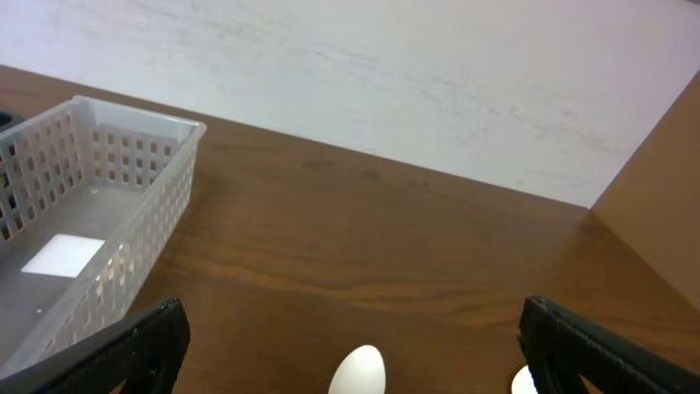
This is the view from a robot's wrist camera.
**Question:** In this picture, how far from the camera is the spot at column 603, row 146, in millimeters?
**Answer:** 628 mm

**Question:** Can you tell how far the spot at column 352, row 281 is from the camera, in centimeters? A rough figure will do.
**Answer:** 35 cm

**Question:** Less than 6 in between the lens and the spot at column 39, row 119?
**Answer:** No

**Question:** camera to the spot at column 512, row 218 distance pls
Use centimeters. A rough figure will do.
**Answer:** 57 cm

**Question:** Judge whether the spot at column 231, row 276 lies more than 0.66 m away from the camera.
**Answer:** No

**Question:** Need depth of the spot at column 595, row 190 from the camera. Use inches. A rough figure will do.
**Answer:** 27 in

